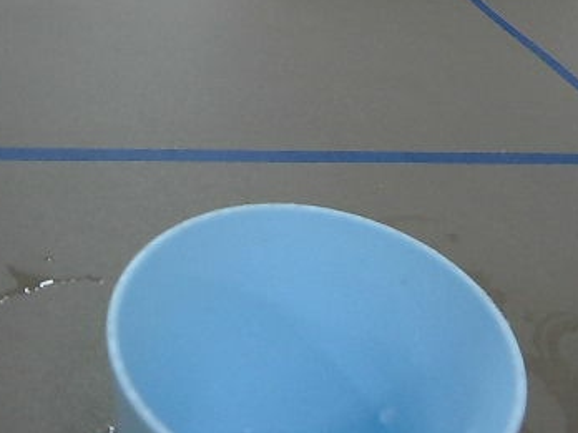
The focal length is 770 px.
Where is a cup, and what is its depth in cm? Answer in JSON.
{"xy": [316, 372], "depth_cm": 19.0}
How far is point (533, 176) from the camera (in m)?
0.373
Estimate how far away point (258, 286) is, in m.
0.181
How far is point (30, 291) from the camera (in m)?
0.264
